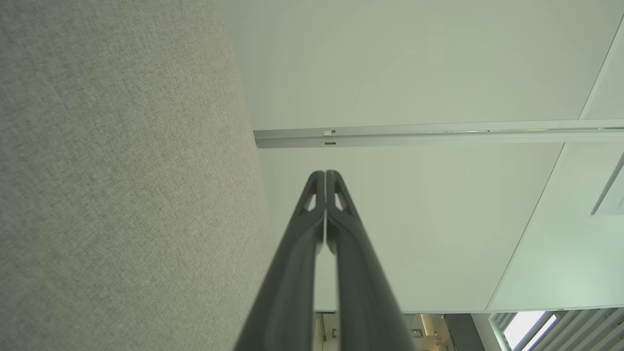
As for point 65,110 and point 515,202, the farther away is point 515,202.
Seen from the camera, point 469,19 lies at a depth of 514 mm.
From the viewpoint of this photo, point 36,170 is 112 mm away.
